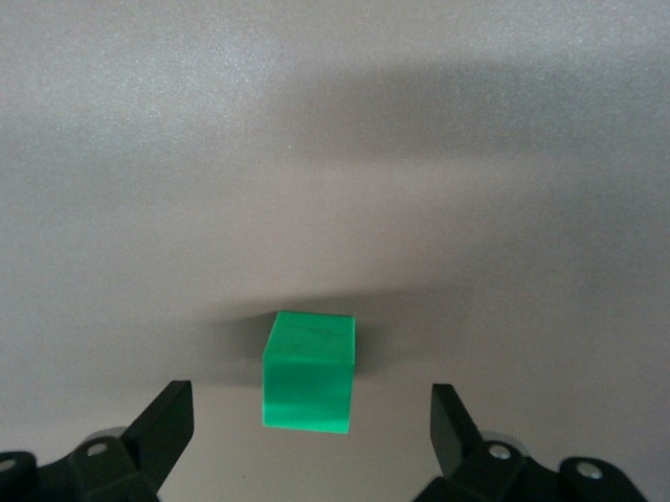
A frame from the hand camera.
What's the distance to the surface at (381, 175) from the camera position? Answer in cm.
It's about 15.2 cm away.
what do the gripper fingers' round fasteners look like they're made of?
Metal, by the look
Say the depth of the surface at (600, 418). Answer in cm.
The surface at (600, 418) sits about 18.8 cm away.
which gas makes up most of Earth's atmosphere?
Nitrogen
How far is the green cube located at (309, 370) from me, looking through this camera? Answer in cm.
The green cube located at (309, 370) sits about 14.6 cm away.
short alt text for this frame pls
Green block between two black gripper fingers
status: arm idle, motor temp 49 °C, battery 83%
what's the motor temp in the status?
The motor temp is 49 °C.
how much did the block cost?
I can't tell the price of the block from a photo.
